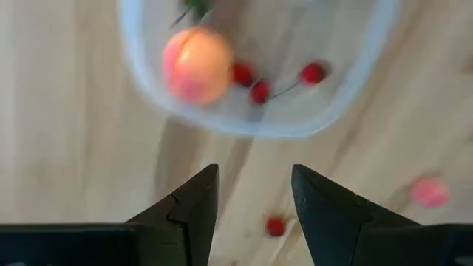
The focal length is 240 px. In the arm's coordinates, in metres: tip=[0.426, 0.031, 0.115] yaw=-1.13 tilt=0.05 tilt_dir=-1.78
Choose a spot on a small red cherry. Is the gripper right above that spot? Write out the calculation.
Small red cherry: pixel (260, 89)
Where the gripper would land: (244, 107)
Offset right in the picture ≈ 0.014 m
Offset up in the picture ≈ 0.016 m
Picture right, in the arm's axes = (cos(yaw), sin(yaw)) = (cos(-1.13), sin(-1.13)) = (0.427, -0.904)
Picture up, in the arm's axes = (-sin(yaw), cos(yaw)) = (0.904, 0.427)
Move = offset right * picture right + offset up * picture up = 0.014 * (0.427, -0.904) + 0.016 * (0.904, 0.427) = (0.020, -0.006) m
Target = tip + move = (0.426, 0.031) + (0.020, -0.006) = (0.446, 0.025) m
Length of the move = sqrt(0.020^2 + (-0.006)^2) = 0.021 m
Lined up (within 0.02 m)? 0.021 >= 0.02, so no
